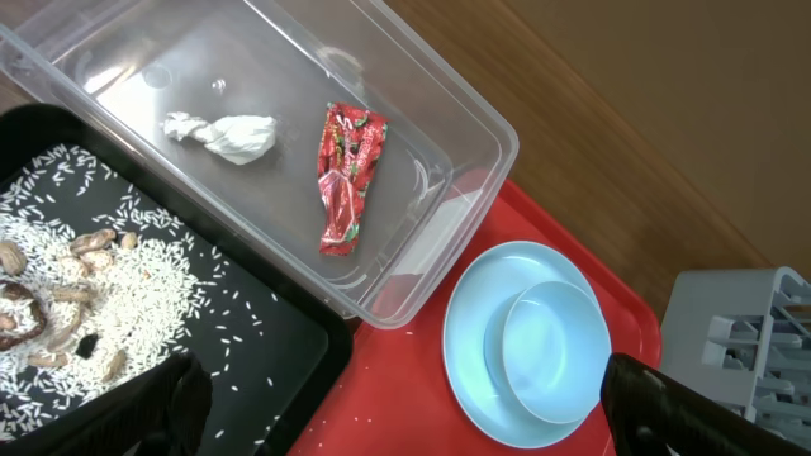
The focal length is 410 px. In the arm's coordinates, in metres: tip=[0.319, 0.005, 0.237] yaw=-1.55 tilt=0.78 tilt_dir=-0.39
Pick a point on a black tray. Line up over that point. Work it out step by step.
Black tray: at (298, 336)
Going straight down, the gripper lands at: (285, 342)
Gap right in the image ≈ 0.010 m
Gap up in the image ≈ 0.005 m
Image right, in the arm's axes = (cos(yaw), sin(yaw)) = (cos(-1.55), sin(-1.55)) = (0.021, -1.000)
Image up, in the arm's axes = (-sin(yaw), cos(yaw)) = (1.000, 0.021)
Move = gap right · image right + gap up · image up = 0.010 · (0.021, -1.000) + 0.005 · (1.000, 0.021) = (0.005, -0.010) m
Target = tip + move = (0.319, 0.005) + (0.005, -0.010) = (0.324, -0.005) m
Distance to move = √(0.005² + (-0.010)²) = 0.011 m
Lined up before the move (within 0.02 m)? 0.011 < 0.02, so yes
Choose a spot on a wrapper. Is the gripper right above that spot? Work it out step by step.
Wrapper: at (345, 176)
Going straight down, the gripper lands at: (285, 342)
Gap right in the image ≈ 0.037 m
Gap up in the image ≈ 0.136 m
Image right, in the arm's axes = (cos(yaw), sin(yaw)) = (cos(-1.55), sin(-1.55)) = (0.021, -1.000)
Image up, in the arm's axes = (-sin(yaw), cos(yaw)) = (1.000, 0.021)
Move = gap right · image right + gap up · image up = 0.037 · (0.021, -1.000) + 0.136 · (1.000, 0.021) = (0.137, -0.034) m
Target = tip + move = (0.319, 0.005) + (0.137, -0.034) = (0.456, -0.029) m
Distance to move = √(0.137² + (-0.034)²) = 0.141 m
Lined up (within 0.02 m)? 0.141 ≥ 0.02, so no
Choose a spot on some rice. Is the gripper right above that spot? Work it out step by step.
Rice: at (128, 284)
Going straight down, the gripper lands at: (285, 342)
Gap right in the image ≈ -0.109 m
Gap up in the image ≈ 0.038 m
Image right, in the arm's axes = (cos(yaw), sin(yaw)) = (cos(-1.55), sin(-1.55)) = (0.021, -1.000)
Image up, in the arm's axes = (-sin(yaw), cos(yaw)) = (1.000, 0.021)
Move = gap right · image right + gap up · image up = -0.109 · (0.021, -1.000) + 0.038 · (1.000, 0.021) = (0.036, 0.110) m
Target = tip + move = (0.319, 0.005) + (0.036, 0.110) = (0.355, 0.115) m
Distance to move = √(0.036² + 0.110²) = 0.116 m
Lined up (within 0.02 m)? 0.116 ≥ 0.02, so no
